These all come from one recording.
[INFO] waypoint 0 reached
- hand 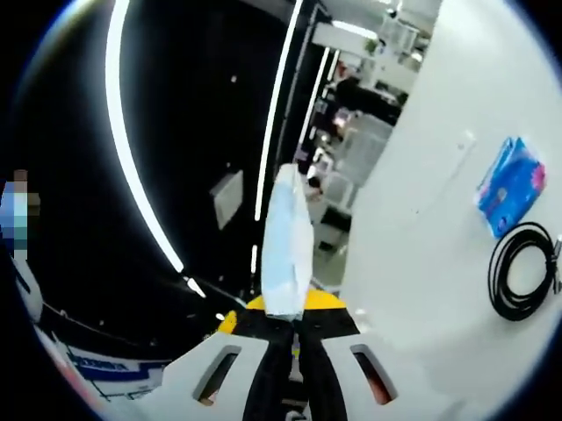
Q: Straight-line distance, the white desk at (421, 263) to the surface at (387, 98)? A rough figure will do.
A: 271 centimeters
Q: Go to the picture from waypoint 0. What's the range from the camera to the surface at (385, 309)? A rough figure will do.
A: 36 centimeters
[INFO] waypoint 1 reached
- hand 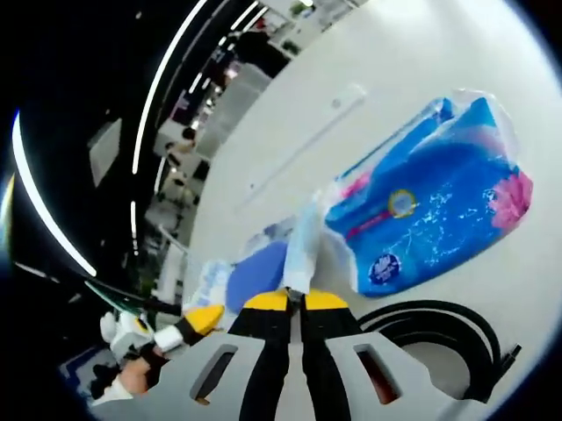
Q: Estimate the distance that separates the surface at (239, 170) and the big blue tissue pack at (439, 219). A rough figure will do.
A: 42 centimeters
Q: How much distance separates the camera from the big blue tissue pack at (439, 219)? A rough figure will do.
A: 8 centimeters
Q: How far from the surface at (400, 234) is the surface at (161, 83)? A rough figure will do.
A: 466 centimeters
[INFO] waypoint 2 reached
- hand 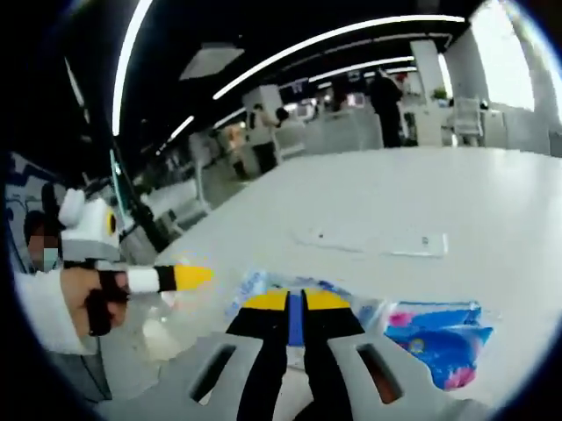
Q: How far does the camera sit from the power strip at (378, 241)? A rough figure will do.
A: 29 centimeters
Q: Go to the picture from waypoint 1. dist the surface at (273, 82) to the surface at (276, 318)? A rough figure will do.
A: 76 centimeters
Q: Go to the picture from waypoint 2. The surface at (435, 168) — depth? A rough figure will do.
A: 43 centimeters
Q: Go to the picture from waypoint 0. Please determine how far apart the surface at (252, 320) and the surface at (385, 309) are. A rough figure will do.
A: 43 centimeters
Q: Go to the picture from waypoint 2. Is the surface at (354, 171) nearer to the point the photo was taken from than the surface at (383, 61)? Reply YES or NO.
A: YES
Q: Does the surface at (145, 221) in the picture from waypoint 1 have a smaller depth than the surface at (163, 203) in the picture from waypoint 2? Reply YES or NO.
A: NO
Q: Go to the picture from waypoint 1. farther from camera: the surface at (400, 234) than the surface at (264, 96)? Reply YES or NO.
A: NO
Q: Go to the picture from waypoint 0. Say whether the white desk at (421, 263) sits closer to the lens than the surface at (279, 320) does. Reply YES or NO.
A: NO
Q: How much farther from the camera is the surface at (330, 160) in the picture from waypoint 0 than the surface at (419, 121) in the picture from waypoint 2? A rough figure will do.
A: 143 centimeters
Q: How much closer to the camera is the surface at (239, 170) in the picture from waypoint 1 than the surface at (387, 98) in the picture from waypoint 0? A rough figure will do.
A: 169 centimeters
